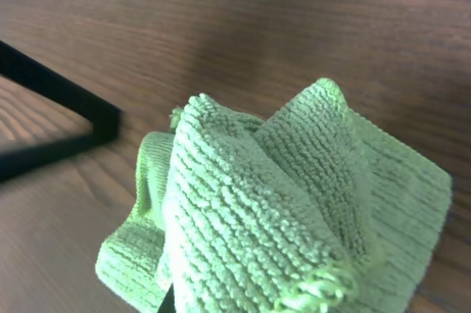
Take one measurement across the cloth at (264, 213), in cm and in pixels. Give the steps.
Real size ≈ 14.7 cm
Edges: (137, 164), (422, 276)
Size in the image = √((422 − 137)² + (276 − 164)²) = 306 px
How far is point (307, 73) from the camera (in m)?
0.192
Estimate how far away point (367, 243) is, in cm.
9.0
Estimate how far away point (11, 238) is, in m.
0.295
